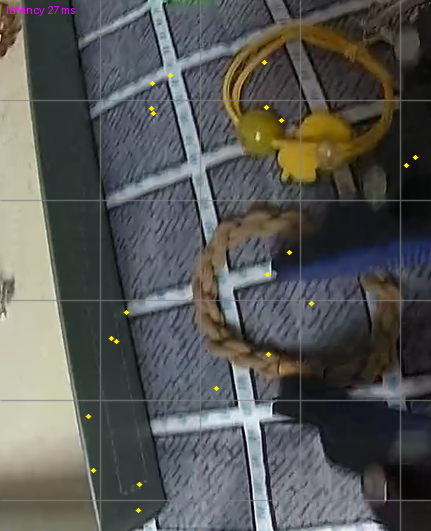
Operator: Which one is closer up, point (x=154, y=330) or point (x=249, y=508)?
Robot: point (x=249, y=508)
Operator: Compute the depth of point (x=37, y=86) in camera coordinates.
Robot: 5.6 inches
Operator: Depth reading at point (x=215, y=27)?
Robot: 6.1 inches
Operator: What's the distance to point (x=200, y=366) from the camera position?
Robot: 5.5 inches
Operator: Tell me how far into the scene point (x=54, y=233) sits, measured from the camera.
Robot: 5.1 inches
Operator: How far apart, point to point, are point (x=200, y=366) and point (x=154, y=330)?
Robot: 0.8 inches
